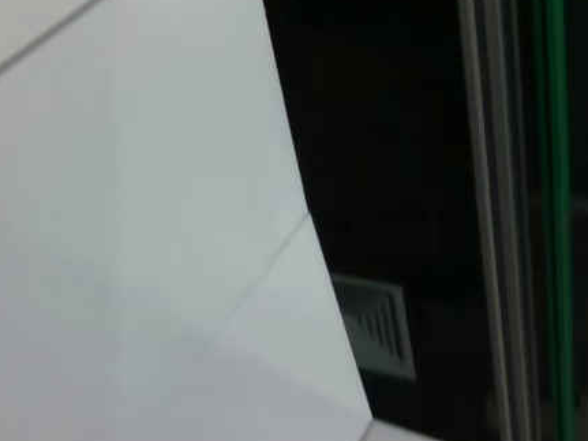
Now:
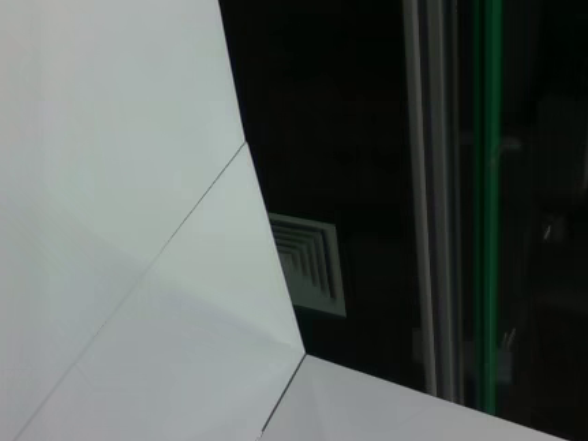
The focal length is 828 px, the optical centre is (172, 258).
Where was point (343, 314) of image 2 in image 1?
[412, 376]
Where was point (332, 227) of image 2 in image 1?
[398, 288]
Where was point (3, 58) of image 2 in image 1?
[79, 145]
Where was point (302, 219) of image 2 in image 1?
[367, 280]
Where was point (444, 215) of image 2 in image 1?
[514, 275]
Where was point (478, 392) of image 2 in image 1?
out of view
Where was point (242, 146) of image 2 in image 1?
[305, 217]
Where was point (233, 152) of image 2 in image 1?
[296, 223]
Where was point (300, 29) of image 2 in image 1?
[361, 93]
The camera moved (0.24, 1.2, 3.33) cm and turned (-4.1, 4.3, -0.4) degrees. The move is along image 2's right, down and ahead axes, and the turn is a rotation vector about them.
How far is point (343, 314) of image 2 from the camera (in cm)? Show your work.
In image 1: (412, 376)
Lens distortion: small
Without the rotation = (412, 376) rotated by (4.1, -4.3, 0.4) degrees = (344, 316)
Shift in y = 316 - 314 = 2 px, too small to triangulate
Estimated depth ~ 413.5 cm
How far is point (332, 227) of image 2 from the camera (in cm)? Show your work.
In image 1: (398, 288)
Lens distortion: small
Without the rotation = (398, 288) rotated by (4.1, -4.3, 0.4) degrees = (332, 230)
Shift in y = 230 - 227 = 3 px, too small to triangulate
Estimated depth ~ 375.6 cm
